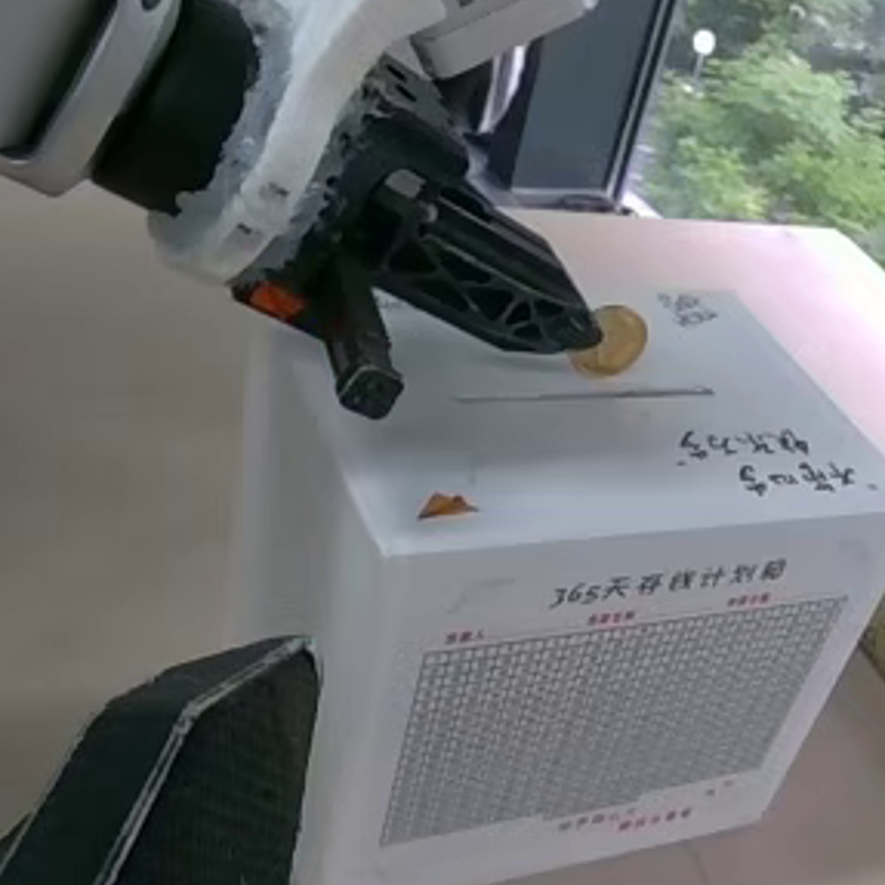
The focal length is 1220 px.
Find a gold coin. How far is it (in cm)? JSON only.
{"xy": [627, 328], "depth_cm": 37.1}
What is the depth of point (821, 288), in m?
0.832
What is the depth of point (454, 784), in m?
0.354
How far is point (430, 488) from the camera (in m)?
0.304
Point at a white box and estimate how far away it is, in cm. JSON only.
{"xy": [584, 667], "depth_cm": 34.4}
